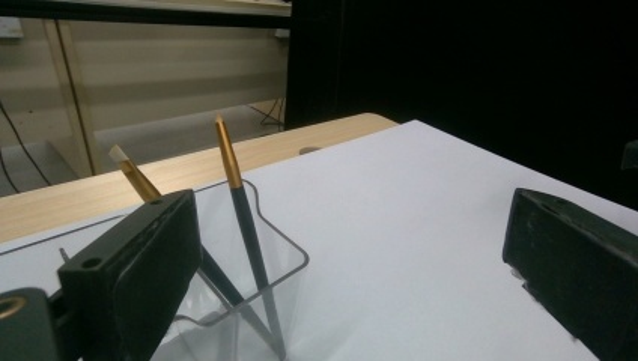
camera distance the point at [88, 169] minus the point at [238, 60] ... -13.2 inches
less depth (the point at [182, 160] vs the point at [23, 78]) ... the point at [182, 160]
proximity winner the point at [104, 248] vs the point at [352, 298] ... the point at [104, 248]
